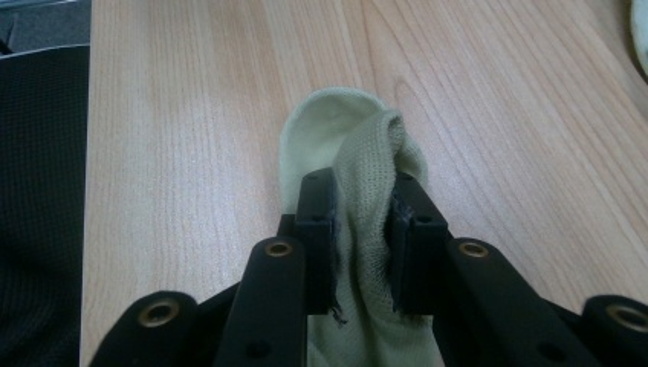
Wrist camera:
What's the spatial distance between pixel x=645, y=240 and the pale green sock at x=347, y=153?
Roughly 10.5 cm.
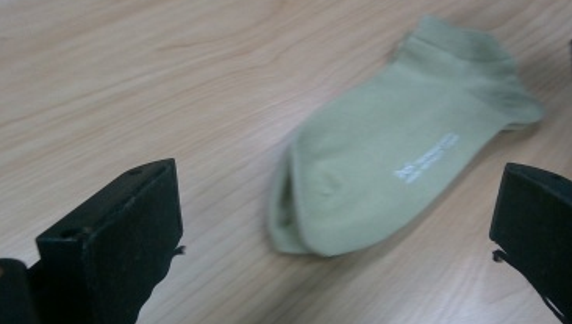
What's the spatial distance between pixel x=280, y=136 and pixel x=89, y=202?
Roughly 12.7 cm.
